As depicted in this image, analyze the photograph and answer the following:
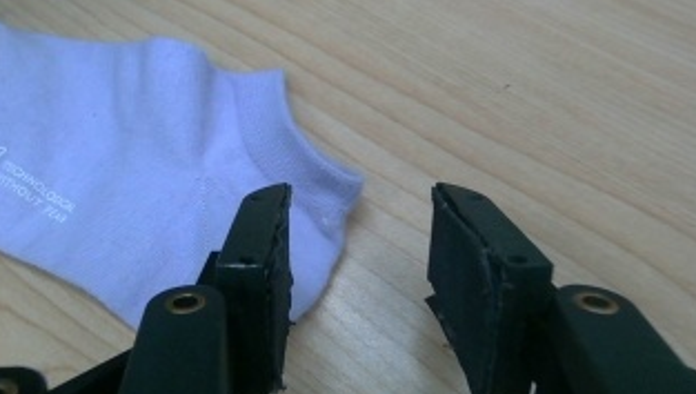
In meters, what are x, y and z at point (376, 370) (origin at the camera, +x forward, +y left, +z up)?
(0.118, -0.007, -0.042)

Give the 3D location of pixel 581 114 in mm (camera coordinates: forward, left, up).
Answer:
(153, -72, 26)

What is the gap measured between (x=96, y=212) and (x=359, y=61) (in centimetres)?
9.9

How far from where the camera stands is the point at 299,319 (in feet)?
0.412

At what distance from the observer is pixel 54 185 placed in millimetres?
145

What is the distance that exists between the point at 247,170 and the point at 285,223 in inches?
2.33

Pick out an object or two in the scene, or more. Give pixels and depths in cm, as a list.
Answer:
- printed sock (105, 174): 14.6 cm

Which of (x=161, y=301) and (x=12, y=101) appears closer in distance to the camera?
(x=161, y=301)

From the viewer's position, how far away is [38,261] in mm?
134

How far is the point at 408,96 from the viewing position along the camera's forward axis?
6.33 inches

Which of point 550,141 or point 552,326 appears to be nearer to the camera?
point 552,326

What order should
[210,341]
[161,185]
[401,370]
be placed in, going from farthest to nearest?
1. [161,185]
2. [401,370]
3. [210,341]

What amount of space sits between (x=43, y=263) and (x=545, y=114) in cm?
15.7

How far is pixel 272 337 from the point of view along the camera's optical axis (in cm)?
7.5

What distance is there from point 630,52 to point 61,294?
193 mm

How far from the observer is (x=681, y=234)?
0.432 ft

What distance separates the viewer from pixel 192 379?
0.178 feet

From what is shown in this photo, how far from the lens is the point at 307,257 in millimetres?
130
